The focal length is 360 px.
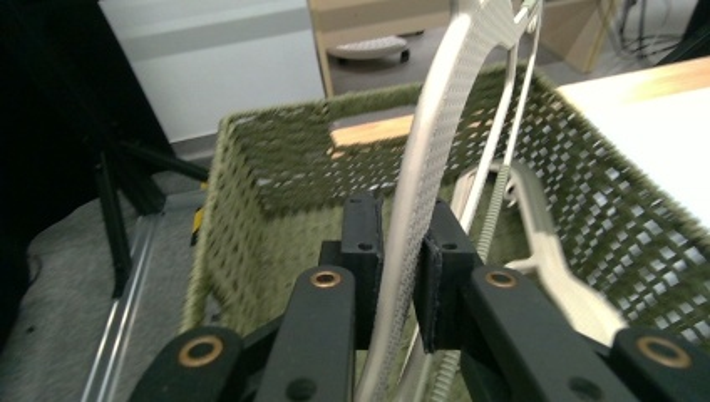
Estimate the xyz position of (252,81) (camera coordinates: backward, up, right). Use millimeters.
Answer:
(-1338, 443, -382)

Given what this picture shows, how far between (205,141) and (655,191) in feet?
4.91

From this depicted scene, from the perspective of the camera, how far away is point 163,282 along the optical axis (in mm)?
1126

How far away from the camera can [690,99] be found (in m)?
0.43

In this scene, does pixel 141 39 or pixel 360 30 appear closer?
pixel 141 39

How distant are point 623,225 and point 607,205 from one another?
17mm

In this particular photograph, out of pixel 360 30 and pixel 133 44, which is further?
pixel 360 30

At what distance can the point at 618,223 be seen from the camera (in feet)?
0.73

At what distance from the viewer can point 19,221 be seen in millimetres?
1155

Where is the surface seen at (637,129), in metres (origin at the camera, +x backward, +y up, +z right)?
(-0.408, 0.081, 0.319)

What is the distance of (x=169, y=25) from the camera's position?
3.801 ft

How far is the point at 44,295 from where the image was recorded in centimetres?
112.4

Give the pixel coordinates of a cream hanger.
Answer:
[431,143]

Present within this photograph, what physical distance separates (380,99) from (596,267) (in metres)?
0.20

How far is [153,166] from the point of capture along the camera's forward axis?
1273mm

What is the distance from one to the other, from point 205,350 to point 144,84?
145.1cm

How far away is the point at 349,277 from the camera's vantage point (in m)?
0.07

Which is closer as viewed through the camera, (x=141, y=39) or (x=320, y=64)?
(x=141, y=39)
